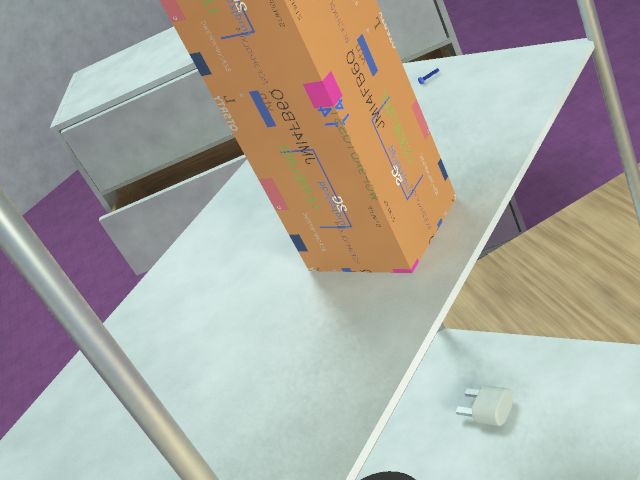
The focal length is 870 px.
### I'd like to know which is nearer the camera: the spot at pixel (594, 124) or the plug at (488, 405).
The plug at (488, 405).

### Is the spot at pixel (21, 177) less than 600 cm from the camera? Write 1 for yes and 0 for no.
1

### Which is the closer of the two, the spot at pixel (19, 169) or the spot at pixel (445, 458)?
The spot at pixel (445, 458).

